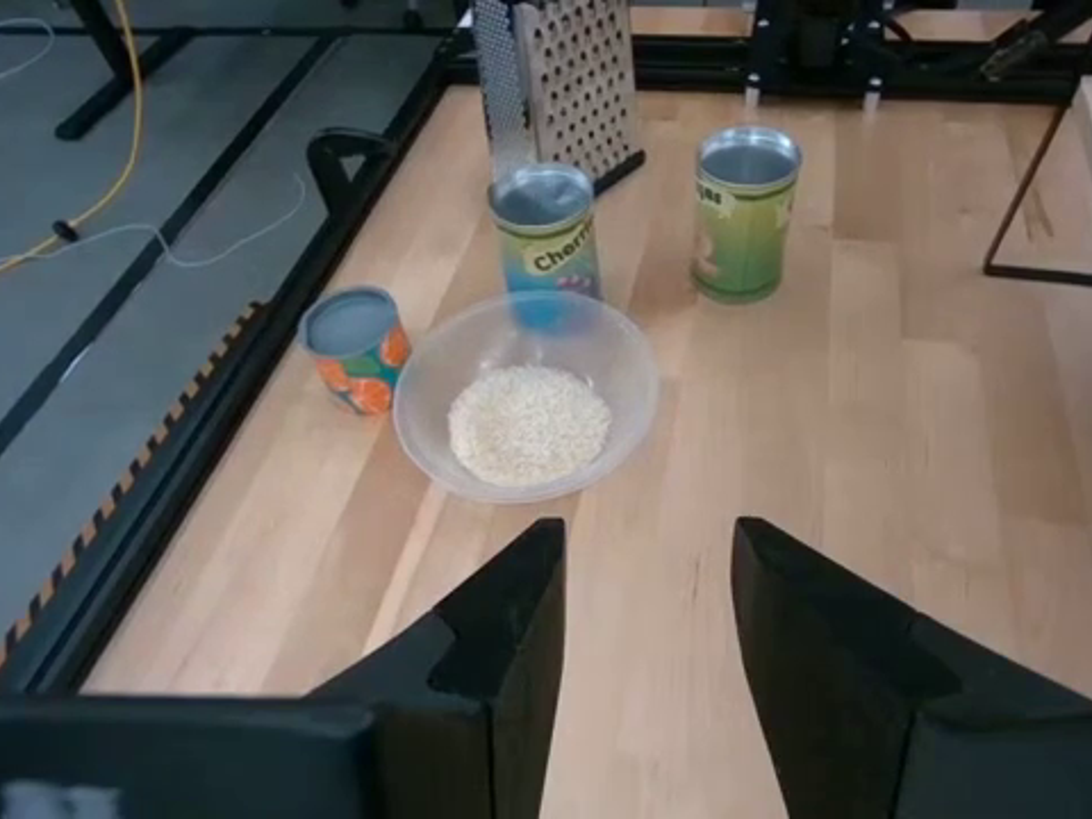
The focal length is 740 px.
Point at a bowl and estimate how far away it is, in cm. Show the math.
Pixel: (549, 328)
Edge pixels: (396, 396), (656, 396)
Size in pixels = 656 - 396 = 260 px
Actual size ≈ 15.9 cm
Depth = focal length · actual size / size in pixels = 740 · 15.9 / 260 = 45.3 cm
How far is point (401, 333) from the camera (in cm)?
48.5
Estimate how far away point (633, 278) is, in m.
0.556
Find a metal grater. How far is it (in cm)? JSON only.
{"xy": [558, 89], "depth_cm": 53.7}
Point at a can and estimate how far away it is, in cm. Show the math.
Pixel: (749, 158)
Edge pixels: (741, 302), (750, 129)
Size in pixels = √((750 - 741)² + (302 - 129)²) = 173 px
Actual size ≈ 11.5 cm
Depth = focal length · actual size / size in pixels = 740 · 11.5 / 173 = 49.2 cm
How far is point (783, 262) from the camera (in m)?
0.523
